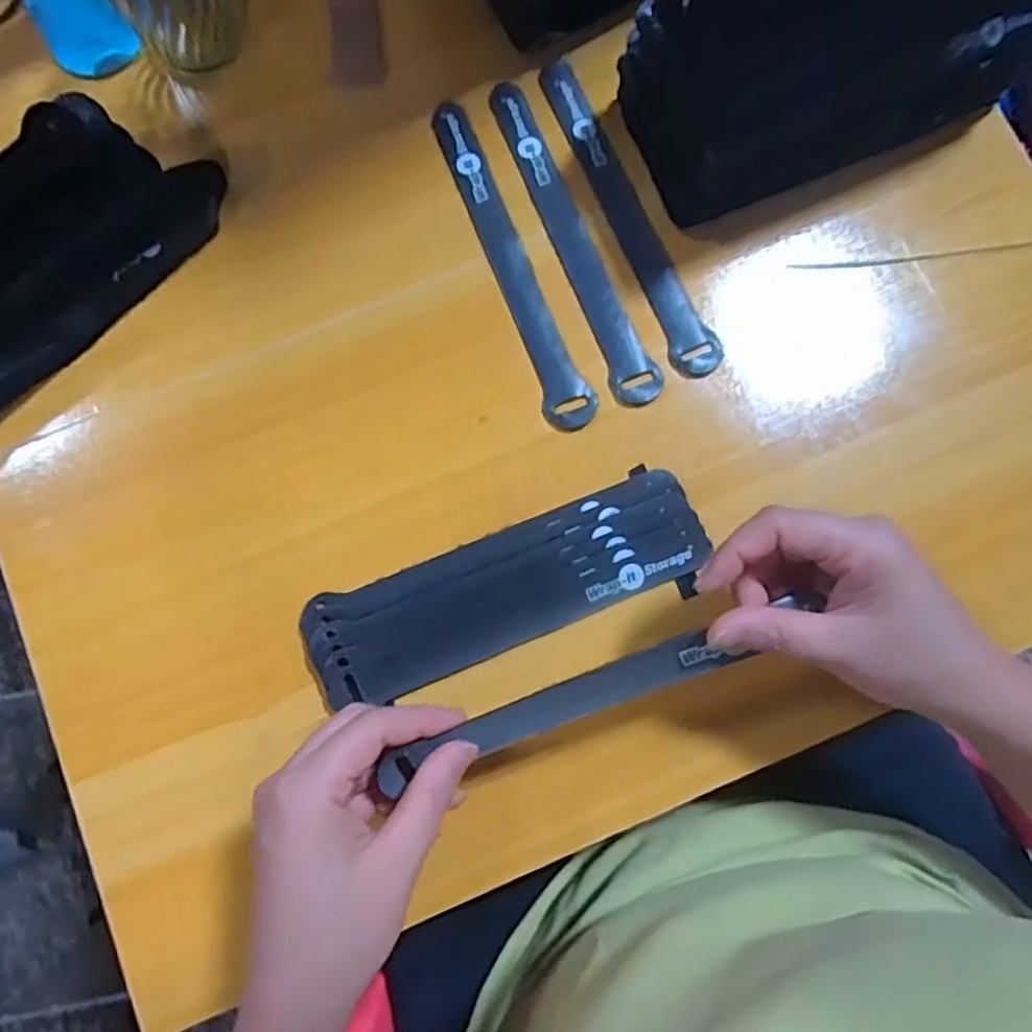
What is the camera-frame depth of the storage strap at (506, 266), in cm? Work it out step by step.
Edge pixels: (435, 112), (581, 429)
Physical size across the line of sight ~ 19.1 cm
Size in pixels = sqrt((581 - 435)**2 + (429 - 112)**2) = 349 px
Focal length ~ 700 px
Depth = focal length * physical size / size in pixels = 700 * 19.1 / 349 = 38.3 cm
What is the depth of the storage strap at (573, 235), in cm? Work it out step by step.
Edge pixels: (493, 91), (647, 405)
Physical size across the line of sight ~ 19.2 cm
Size in pixels = sqrt((647 - 493)**2 + (405 - 91)**2) = 350 px
Depth = focal length * physical size / size in pixels = 700 * 19.2 / 350 = 38.4 cm
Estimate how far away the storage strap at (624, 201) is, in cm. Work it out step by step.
Edge pixels: (551, 62), (708, 376)
Physical size across the line of sight ~ 19.5 cm
Size in pixels = sqrt((708 - 551)**2 + (376 - 62)**2) = 351 px
Depth = focal length * physical size / size in pixels = 700 * 19.5 / 351 = 38.9 cm
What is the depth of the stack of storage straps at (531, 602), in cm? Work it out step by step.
Edge pixels: (312, 672), (698, 518)
Physical size across the line of sight ~ 21.0 cm
Size in pixels = sqrt((698 - 312)**2 + (672 - 518)**2) = 416 px
Depth = focal length * physical size / size in pixels = 700 * 21.0 / 416 = 35.3 cm
